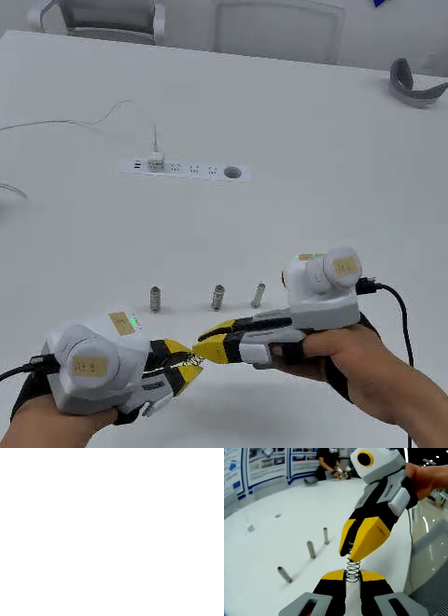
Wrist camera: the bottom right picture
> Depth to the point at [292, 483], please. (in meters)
Estimated at 1.988 meters.
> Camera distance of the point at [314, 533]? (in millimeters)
Depth: 357 millimeters.
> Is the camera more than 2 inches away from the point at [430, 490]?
yep
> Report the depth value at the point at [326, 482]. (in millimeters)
Roughly 1147 millimeters.
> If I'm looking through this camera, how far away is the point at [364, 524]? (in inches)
Close to 3.8 inches.
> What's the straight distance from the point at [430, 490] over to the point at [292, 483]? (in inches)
Straight line: 97.4 inches.
